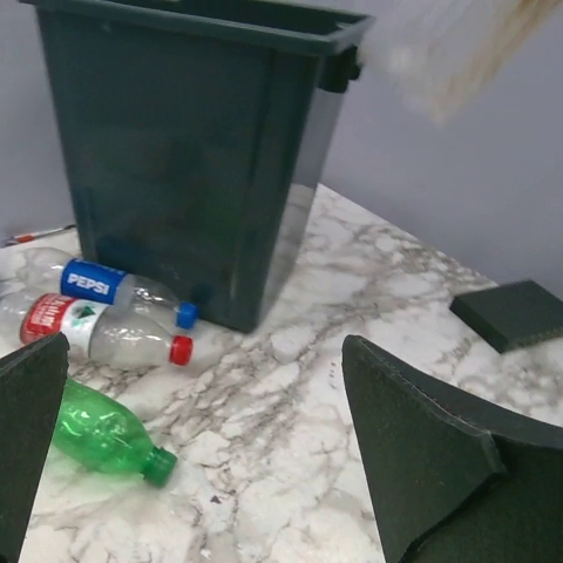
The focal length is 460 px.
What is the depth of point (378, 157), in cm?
89.4
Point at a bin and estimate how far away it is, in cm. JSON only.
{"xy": [196, 106], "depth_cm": 41.8}
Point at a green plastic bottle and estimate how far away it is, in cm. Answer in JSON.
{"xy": [97, 431], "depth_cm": 39.3}
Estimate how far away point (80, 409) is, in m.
0.40
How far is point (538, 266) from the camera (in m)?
0.70
